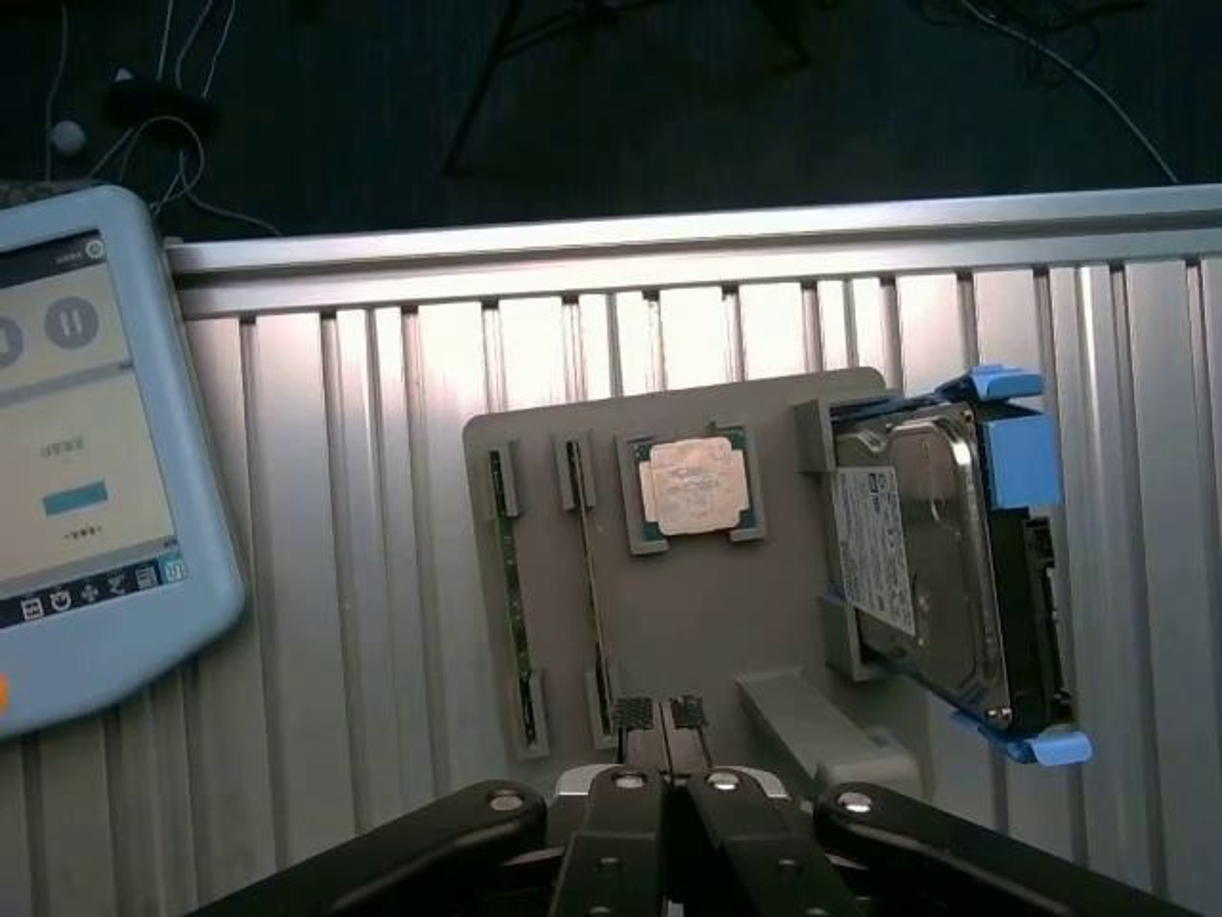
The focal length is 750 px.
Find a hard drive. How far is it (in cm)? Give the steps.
Pixel: (944, 564)
Endpoints: (933, 405), (961, 710)
Apparent span = sqrt((961 - 933)**2 + (710 - 405)**2) = 306 px
True span ~ 10.0 cm
Distance = focal length * true span / apparent span = 750 * 10.0 / 306 = 24.5 cm
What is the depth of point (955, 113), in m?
1.228
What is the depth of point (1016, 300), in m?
0.379
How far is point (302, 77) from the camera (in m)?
1.206
